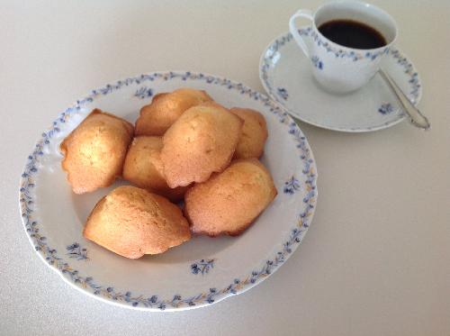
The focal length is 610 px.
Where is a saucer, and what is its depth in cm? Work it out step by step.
Location: (329, 105)
Edge pixels: (259, 73), (416, 104)
Span in the image = sqrt((416 - 259)**2 + (104 - 73)**2) = 160 px
Real span ~ 13.6 cm
Depth = focal length * real span / span in the image = 610 * 13.6 / 160 = 51.9 cm
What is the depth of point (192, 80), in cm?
50.0
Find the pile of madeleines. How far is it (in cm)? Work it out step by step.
Location: (170, 171)
Edge pixels: (71, 186), (258, 160)
Span in the image = sqrt((258 - 71)**2 + (186 - 160)**2) = 189 px
Real span ~ 13.0 cm
Depth = focal length * real span / span in the image = 610 * 13.0 / 189 = 42.0 cm
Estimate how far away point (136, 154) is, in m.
0.43
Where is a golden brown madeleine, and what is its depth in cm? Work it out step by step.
Location: (136, 222)
Edge pixels: (87, 219), (188, 227)
Span in the image = sqrt((188 - 87)**2 + (227 - 219)**2) = 101 px
Real span ~ 6.7 cm
Depth = focal length * real span / span in the image = 610 * 6.7 / 101 = 40.5 cm
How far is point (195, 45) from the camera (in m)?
0.57
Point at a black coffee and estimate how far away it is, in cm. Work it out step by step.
Location: (352, 34)
Edge pixels: (319, 27), (385, 41)
Span in the image = sqrt((385 - 319)**2 + (41 - 27)**2) = 67 px
Real span ~ 5.7 cm
Depth = focal length * real span / span in the image = 610 * 5.7 / 67 = 51.9 cm
